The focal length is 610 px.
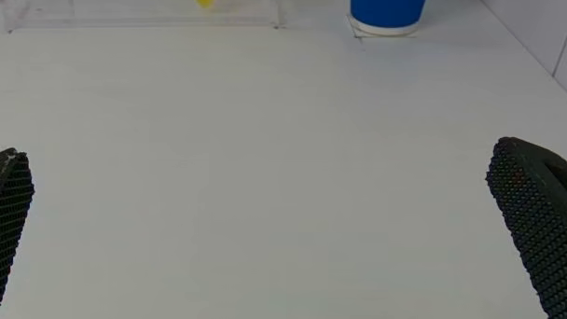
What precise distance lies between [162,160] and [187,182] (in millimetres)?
27

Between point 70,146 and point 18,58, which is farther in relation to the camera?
point 18,58

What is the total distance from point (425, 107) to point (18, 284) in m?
0.29

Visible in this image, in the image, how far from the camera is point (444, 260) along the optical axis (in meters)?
0.31

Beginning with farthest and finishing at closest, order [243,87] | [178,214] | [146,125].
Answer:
1. [243,87]
2. [146,125]
3. [178,214]

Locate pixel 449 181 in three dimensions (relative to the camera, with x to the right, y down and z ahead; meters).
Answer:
(0.094, 0.013, 0.362)

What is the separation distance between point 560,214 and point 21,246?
261 mm

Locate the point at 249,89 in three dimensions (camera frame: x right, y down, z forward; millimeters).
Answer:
(-26, -50, 437)

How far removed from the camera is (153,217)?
0.32 meters

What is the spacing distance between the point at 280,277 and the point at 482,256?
0.336 feet

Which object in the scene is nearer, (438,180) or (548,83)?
(438,180)

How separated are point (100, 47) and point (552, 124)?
0.34 metres

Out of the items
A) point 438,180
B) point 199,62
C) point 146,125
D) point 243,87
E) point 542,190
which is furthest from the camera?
point 199,62

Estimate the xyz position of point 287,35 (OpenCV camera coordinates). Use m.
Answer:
(0.002, -0.102, 0.515)

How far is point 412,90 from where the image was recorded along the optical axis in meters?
0.45

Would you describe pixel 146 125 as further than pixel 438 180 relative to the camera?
Yes

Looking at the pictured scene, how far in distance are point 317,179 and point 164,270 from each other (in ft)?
0.36

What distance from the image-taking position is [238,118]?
15.89 inches

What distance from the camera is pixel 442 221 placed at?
1.089 ft

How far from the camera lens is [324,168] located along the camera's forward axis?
36.5 centimetres

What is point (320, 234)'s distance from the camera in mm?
317

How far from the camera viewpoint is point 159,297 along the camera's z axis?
0.899 feet

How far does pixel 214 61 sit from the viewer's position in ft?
1.54
